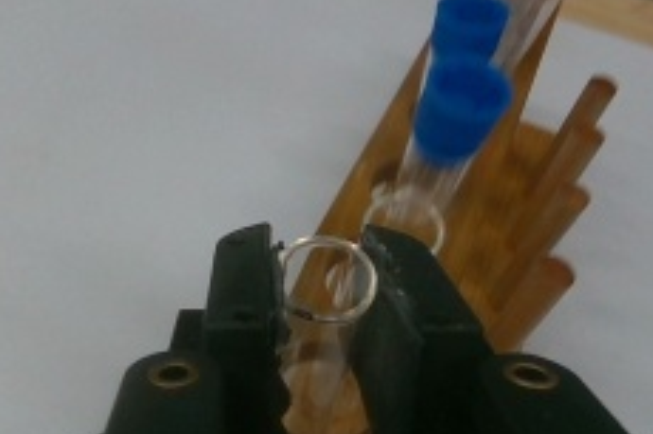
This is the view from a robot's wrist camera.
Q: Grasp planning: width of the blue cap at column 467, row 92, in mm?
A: 15 mm wide.
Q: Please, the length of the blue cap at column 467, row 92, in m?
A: Maybe 0.023 m.
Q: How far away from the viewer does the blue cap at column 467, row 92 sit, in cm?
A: 12.7 cm.
